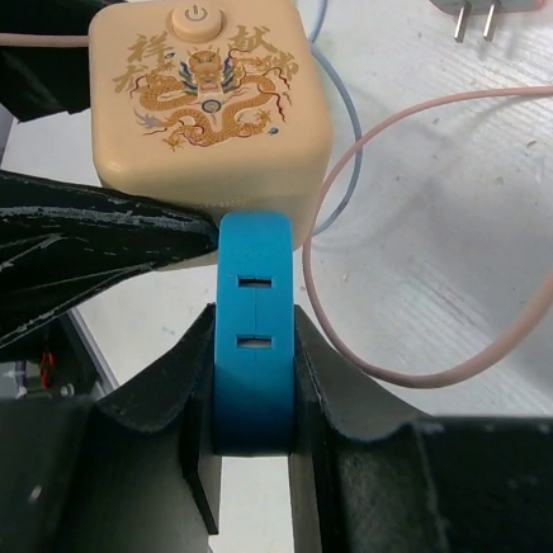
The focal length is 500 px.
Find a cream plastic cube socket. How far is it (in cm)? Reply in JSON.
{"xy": [212, 122], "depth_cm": 11.2}
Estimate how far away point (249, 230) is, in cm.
11.0
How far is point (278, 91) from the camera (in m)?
0.115
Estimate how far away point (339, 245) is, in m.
0.265
